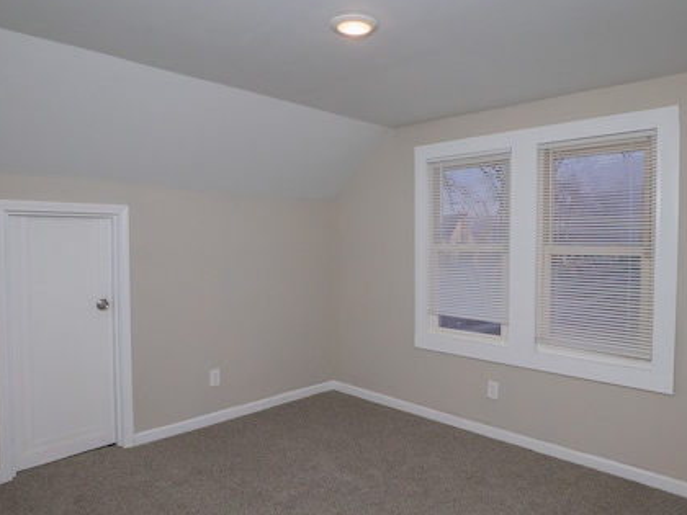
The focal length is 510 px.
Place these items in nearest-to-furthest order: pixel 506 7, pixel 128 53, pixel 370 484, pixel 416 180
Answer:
pixel 506 7 < pixel 128 53 < pixel 370 484 < pixel 416 180

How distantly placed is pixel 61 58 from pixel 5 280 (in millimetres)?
1386

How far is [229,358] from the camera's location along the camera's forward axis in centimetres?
420

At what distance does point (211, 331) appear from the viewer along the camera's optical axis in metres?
4.09

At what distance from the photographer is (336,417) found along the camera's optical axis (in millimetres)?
4167

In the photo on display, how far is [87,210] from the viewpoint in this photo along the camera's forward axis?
3.43 m

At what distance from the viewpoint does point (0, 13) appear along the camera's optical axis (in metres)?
2.15

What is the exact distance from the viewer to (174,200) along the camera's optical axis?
3.83 m

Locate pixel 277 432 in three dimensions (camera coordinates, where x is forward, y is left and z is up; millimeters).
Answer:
(3876, 492, -1308)

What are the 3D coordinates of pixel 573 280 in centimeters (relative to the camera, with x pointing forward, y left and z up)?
(331, -151, -15)

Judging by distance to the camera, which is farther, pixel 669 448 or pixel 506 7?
pixel 669 448

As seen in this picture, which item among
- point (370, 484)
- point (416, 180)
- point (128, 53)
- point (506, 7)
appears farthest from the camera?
point (416, 180)

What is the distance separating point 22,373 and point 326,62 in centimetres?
264

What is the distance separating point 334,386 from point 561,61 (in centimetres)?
344

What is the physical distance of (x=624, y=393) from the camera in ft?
10.0

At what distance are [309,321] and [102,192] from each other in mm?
2111

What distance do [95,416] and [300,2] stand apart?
10.1ft

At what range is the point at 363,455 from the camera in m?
3.45

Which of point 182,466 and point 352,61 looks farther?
point 182,466

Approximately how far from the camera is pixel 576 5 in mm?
1960

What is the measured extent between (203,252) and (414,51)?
2.30m

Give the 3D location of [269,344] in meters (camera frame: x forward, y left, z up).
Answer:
(4.47, 0.64, -0.75)

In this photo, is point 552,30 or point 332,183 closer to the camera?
point 552,30
